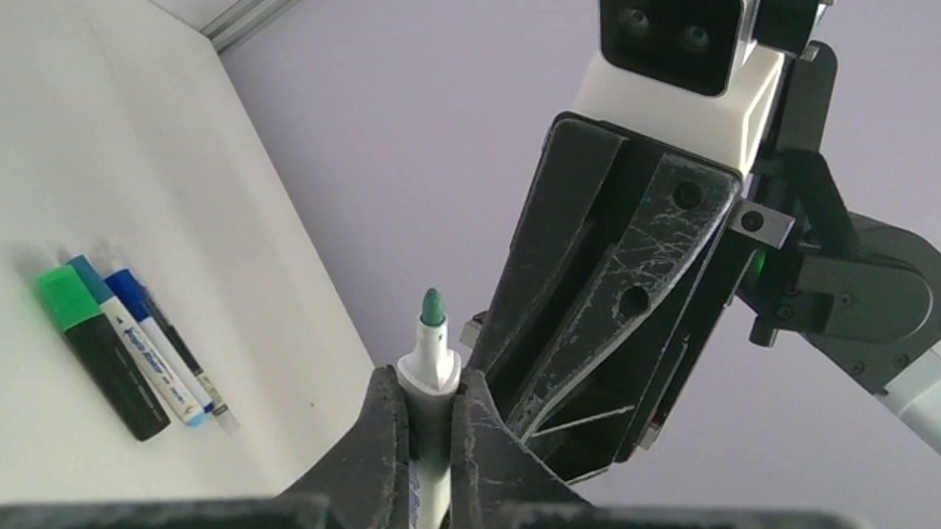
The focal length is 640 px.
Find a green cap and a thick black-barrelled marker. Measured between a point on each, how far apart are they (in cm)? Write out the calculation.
Green cap: at (65, 292), depth ≈ 33.8 cm
Thick black-barrelled marker: at (95, 344), depth ≈ 34.1 cm
Offset in the image plane ≈ 3.2 cm
Depth offset = 34.1 - 33.8 = 0.3 cm
Distance = √(offset in the image plane² + depth offset²) = √(3.2² + 0.3²) = 3.2 cm
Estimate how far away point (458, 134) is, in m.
0.73
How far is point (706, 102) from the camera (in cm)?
18.4
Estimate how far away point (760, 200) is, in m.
0.26
